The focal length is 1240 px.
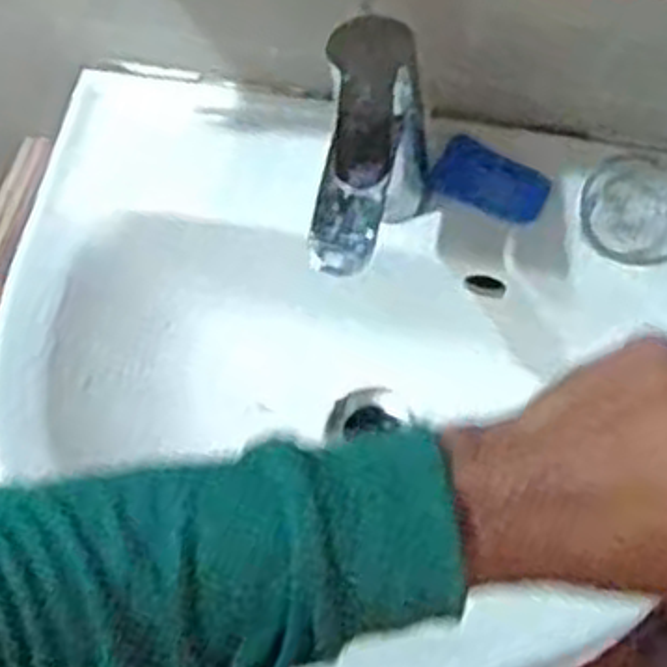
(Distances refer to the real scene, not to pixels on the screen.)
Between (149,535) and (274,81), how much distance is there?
49.0 centimetres

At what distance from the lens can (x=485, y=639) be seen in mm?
658

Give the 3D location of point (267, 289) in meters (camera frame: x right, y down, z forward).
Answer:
(-0.047, -0.031, 0.877)

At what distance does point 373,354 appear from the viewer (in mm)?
891

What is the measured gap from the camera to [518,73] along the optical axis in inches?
31.26

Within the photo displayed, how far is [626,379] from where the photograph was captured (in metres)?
0.395

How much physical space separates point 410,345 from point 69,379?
0.241 metres

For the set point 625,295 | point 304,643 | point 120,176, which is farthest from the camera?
point 120,176

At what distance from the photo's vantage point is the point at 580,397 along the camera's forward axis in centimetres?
40.6

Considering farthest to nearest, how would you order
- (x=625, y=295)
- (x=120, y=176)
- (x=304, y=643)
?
(x=120, y=176) → (x=625, y=295) → (x=304, y=643)

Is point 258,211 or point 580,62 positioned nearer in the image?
point 580,62

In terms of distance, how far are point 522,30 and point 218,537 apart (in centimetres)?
49.5

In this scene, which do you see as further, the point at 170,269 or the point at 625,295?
the point at 170,269

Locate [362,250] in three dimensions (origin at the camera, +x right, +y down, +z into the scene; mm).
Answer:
(16, -45, 673)

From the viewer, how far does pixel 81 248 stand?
81.6cm

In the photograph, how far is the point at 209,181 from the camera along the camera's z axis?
0.852 m

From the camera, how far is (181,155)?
33.34 inches

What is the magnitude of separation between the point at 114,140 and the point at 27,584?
1.658 feet

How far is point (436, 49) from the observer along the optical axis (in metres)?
0.789

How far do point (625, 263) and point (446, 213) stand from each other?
119mm

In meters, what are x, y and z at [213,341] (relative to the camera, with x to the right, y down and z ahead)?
(-0.084, 0.006, 0.868)

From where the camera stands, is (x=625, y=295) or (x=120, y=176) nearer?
(x=625, y=295)

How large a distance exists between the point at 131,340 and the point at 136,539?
1.498ft
